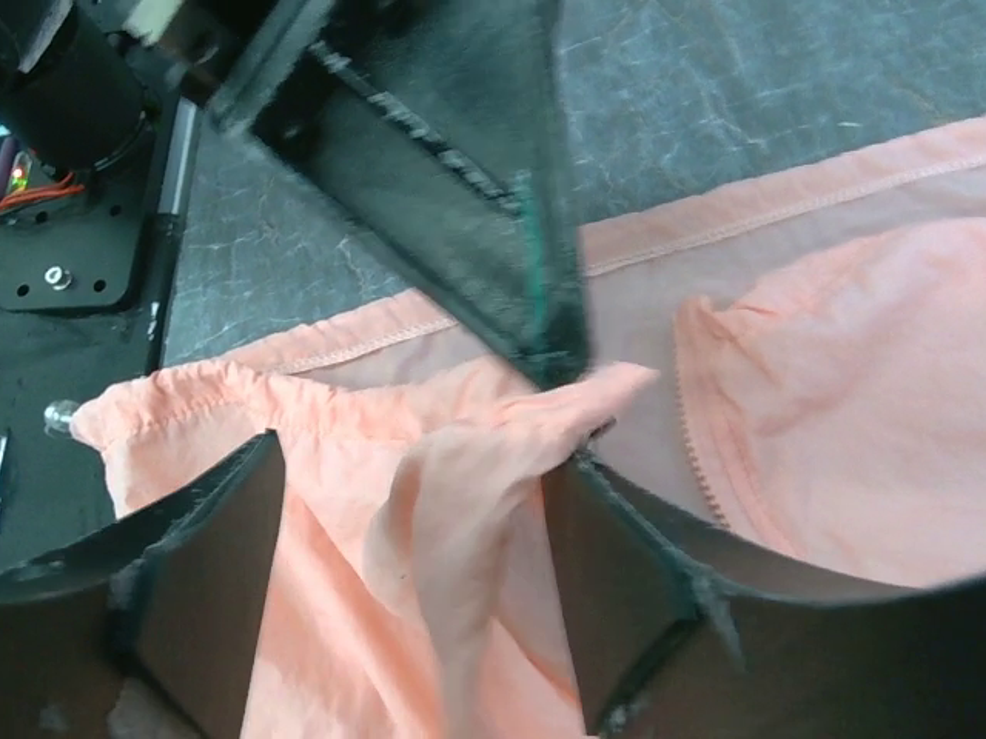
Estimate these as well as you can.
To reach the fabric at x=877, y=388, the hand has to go right.
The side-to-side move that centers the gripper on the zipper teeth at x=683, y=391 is 99 millimetres right.
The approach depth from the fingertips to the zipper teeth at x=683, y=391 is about 67 millimetres.
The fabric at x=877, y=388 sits 231 millimetres from the camera.
